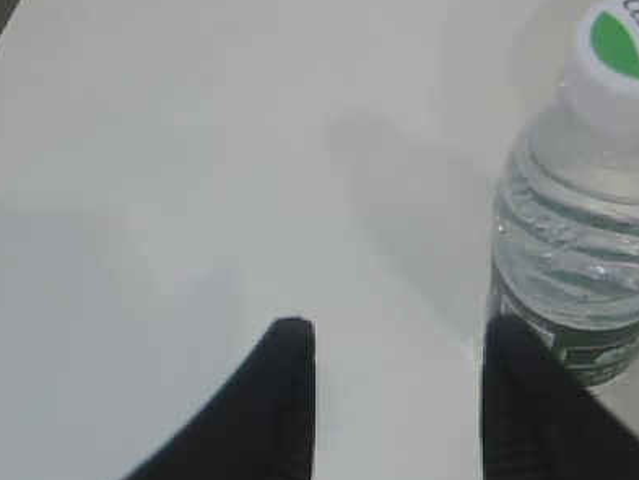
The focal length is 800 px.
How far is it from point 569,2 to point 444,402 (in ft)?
0.752

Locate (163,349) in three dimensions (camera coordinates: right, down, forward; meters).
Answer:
(-0.064, 0.044, 0.345)

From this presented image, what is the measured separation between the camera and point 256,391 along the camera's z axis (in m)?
0.096

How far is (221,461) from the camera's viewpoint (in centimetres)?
8.3

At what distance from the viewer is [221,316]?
348 mm

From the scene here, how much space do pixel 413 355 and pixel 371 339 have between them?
0.019 meters

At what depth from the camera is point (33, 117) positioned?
0.418 m

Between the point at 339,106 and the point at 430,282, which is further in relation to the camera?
the point at 339,106

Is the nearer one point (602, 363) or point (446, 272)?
point (602, 363)

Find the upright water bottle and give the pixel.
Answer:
(600, 223)

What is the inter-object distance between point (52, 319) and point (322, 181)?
0.131 m

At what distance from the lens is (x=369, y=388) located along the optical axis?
1.061 ft

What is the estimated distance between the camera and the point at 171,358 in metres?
0.342

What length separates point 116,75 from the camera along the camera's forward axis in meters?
0.426

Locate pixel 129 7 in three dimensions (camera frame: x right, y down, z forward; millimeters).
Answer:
(-107, -131, 451)

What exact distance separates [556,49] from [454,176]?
0.312ft

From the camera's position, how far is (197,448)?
0.085m

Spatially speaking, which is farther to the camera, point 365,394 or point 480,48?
point 480,48
